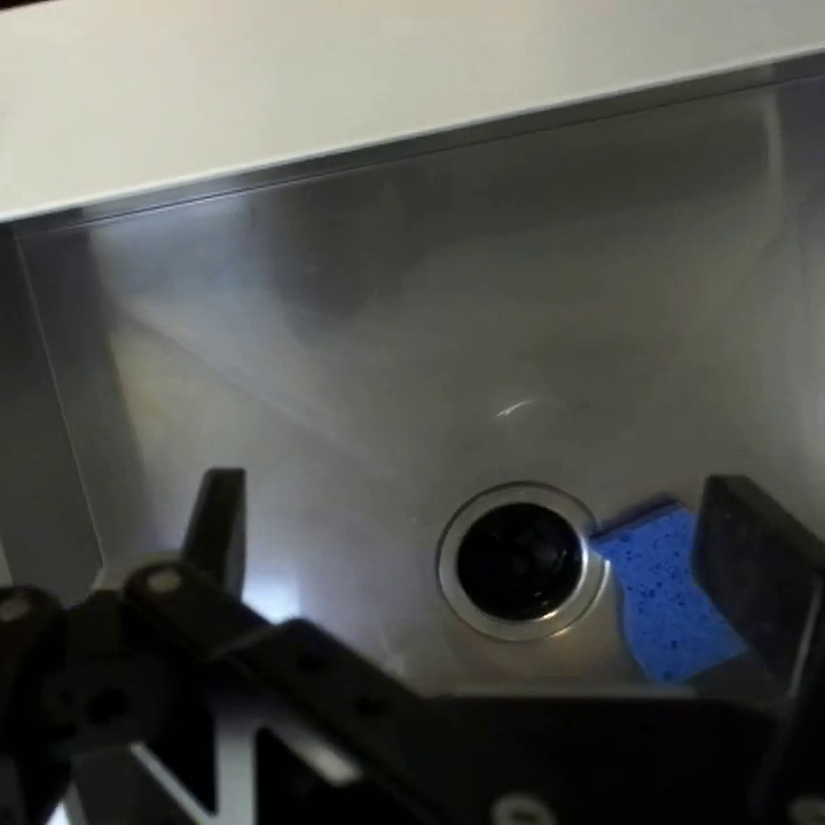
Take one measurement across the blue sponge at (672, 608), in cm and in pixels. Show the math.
True size: about 11.8 cm
Edges: (637, 517), (697, 673)
Apparent size = sqrt((697 - 637)^2 + (673 - 517)^2) = 167 px
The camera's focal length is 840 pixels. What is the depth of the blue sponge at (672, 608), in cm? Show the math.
Distance = focal length * true size / apparent size = 840 * 11.8 / 167 = 59.4 cm
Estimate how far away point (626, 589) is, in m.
0.567
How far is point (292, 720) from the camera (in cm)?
8.4
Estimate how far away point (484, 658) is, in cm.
59.0
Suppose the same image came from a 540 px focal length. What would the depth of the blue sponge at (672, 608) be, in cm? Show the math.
Distance = focal length * true size / apparent size = 540 * 11.8 / 167 = 38.2 cm
